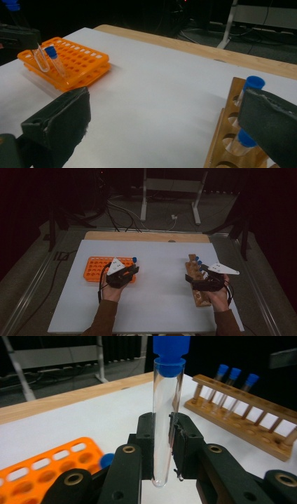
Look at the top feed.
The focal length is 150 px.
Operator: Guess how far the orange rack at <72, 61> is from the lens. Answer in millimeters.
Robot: 367 mm
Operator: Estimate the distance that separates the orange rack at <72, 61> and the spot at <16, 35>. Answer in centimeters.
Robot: 16.9 cm
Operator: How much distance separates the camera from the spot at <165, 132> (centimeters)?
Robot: 25.4 cm
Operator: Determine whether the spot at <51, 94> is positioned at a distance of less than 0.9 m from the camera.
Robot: Yes
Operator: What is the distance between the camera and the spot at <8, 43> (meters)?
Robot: 0.202 m
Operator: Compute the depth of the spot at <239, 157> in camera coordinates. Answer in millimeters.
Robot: 135 mm
